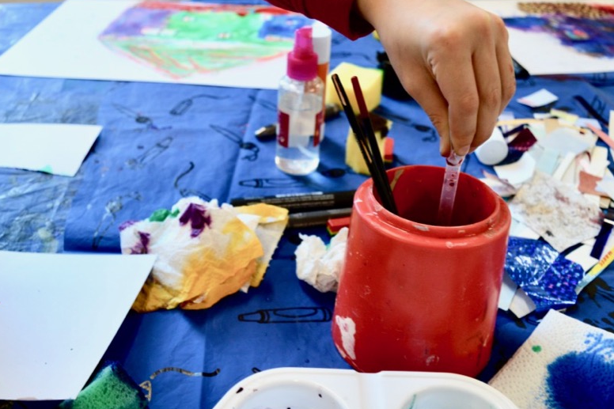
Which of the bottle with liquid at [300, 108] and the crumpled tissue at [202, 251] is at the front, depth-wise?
crumpled tissue
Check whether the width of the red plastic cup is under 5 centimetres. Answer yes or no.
no
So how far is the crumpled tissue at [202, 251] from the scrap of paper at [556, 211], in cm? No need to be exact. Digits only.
28
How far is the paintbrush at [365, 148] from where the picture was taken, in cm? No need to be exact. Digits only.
48
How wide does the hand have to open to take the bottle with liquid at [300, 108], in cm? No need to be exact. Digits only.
4
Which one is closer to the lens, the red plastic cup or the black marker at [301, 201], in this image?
red plastic cup
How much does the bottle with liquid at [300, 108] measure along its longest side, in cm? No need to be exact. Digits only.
12
